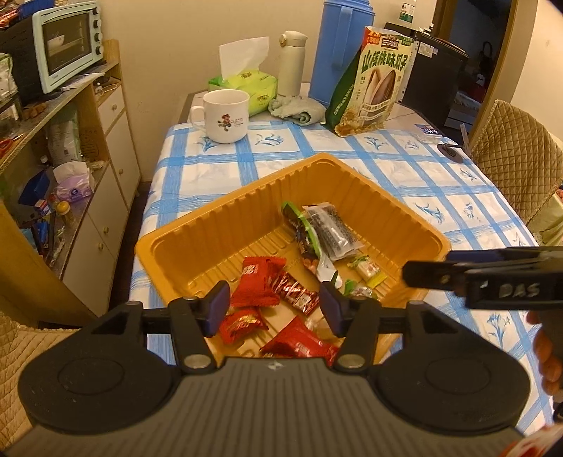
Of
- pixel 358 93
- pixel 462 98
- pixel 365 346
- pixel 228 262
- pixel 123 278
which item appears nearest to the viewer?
pixel 365 346

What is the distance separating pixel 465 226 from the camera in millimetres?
382

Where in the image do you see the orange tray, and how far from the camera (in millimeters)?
[211, 225], 263 millimeters

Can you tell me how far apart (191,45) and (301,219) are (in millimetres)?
1057

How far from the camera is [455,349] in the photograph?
55mm

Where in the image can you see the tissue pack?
(246,84)

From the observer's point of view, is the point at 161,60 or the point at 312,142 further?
the point at 161,60

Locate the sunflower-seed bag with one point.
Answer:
(373, 81)

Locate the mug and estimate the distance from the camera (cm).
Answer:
(225, 116), 41.5 cm

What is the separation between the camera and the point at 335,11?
43.0cm

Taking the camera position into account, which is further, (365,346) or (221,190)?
(221,190)

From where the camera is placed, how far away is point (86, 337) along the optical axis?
59 millimetres

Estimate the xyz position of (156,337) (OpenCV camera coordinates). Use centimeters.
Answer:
(-11.5, 11.3, 22.0)

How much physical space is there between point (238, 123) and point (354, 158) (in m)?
0.227

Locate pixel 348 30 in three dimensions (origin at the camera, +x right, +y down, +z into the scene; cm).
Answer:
(15.6, -41.0, 43.2)

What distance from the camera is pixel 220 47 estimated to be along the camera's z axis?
1.379 feet

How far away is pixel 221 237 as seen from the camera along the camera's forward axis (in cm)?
27.9

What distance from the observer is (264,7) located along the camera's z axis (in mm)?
833

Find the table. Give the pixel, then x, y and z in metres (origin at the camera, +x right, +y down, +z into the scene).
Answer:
[405, 169], at (0.265, -0.108, 0.480)

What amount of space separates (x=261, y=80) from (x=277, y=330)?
0.515m

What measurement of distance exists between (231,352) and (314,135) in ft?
1.453

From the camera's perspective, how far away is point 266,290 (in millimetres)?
245
